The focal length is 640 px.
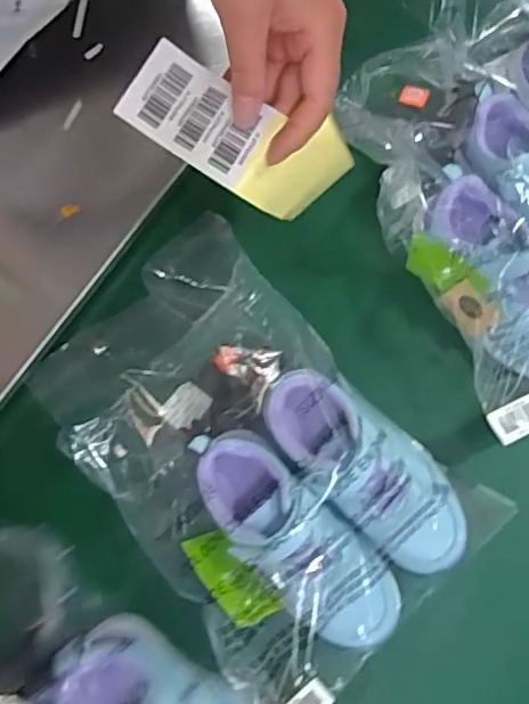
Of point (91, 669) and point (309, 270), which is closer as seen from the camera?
point (91, 669)

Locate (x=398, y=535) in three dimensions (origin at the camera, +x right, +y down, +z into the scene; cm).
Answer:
(9.7, 13.2, 48.2)

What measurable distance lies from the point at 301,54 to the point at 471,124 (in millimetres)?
255

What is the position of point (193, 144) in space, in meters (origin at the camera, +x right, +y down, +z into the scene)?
(-0.041, -0.121, 0.364)

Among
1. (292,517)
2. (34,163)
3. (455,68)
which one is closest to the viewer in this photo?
(292,517)

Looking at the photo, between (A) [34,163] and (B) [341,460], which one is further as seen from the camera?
(A) [34,163]

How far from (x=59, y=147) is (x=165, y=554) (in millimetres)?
435

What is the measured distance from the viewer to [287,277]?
571 millimetres

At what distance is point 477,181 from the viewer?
20.02 inches

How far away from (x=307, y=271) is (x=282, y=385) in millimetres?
128

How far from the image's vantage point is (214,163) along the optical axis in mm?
359

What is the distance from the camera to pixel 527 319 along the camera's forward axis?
50.5cm

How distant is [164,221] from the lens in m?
0.573

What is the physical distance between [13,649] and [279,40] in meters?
0.458

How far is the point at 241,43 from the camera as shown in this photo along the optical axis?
0.327m

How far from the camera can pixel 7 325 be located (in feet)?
2.509

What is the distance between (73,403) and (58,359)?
44mm

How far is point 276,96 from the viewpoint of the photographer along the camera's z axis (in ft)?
1.142

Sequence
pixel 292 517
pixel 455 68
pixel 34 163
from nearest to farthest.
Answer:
pixel 292 517 → pixel 455 68 → pixel 34 163

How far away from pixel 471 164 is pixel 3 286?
539mm

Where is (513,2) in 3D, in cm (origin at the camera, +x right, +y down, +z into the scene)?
(21.9, -30.7, 53.7)

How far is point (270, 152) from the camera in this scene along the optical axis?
35.2 centimetres

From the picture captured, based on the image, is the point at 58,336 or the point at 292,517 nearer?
the point at 292,517
